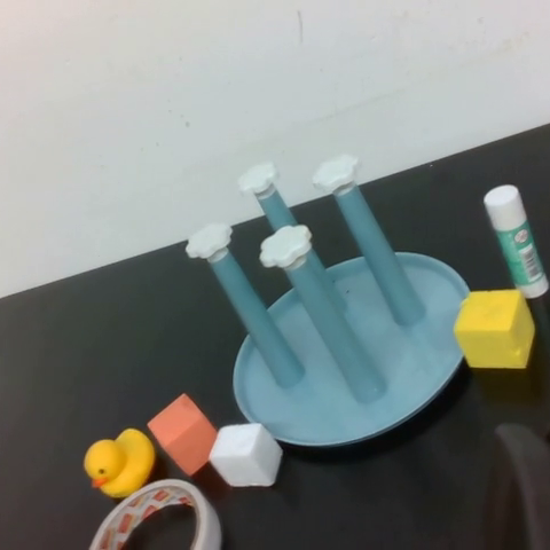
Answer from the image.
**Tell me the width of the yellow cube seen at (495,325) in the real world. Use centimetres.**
4.6 centimetres.

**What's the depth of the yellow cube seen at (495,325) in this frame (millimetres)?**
370 millimetres.

